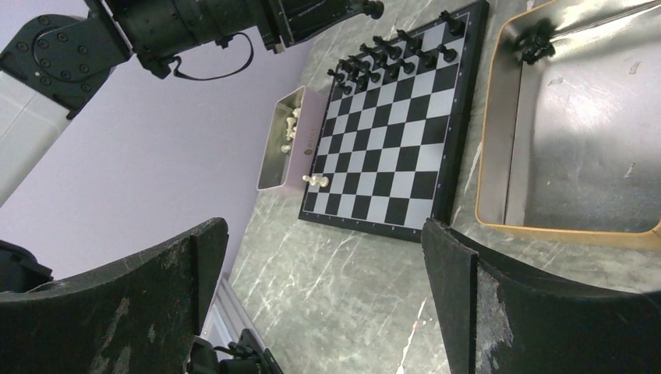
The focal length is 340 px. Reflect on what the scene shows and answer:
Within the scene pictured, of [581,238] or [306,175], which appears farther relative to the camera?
[306,175]

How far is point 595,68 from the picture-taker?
0.912ft

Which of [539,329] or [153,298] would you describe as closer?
[539,329]

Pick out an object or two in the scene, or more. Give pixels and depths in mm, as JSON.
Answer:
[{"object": "small pale tray", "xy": [308, 143], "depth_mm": 592}]

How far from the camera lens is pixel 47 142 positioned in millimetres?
279

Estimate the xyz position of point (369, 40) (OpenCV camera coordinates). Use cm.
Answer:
(5.5, -24.8, 57.6)

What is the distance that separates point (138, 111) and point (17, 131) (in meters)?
0.394

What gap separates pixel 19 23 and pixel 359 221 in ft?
1.992

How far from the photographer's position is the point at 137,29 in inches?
10.73

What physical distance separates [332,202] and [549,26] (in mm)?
325

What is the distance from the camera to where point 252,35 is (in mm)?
711

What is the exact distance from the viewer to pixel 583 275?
24.8cm

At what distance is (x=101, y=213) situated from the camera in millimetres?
627

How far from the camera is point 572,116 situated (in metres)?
0.282

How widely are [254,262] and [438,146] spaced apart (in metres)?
0.463

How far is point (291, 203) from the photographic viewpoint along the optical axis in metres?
0.631

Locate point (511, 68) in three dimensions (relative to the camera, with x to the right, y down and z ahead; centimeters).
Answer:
(16.6, -11.1, 31.8)

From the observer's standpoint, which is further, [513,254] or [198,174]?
[198,174]
